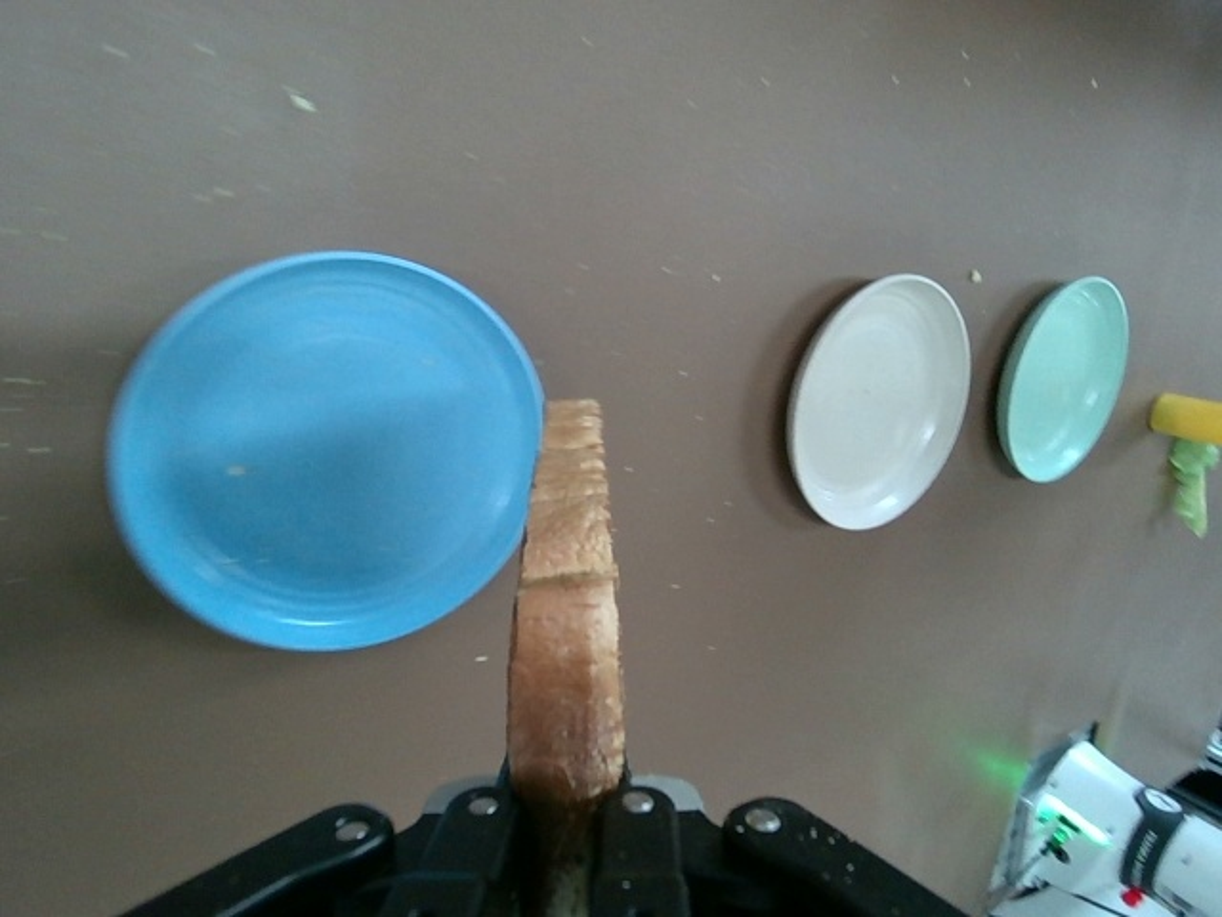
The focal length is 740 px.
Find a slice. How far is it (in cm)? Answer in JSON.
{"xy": [568, 614], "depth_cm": 12.2}
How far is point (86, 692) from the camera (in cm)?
34.2
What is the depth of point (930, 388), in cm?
61.3
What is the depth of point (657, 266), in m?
0.448
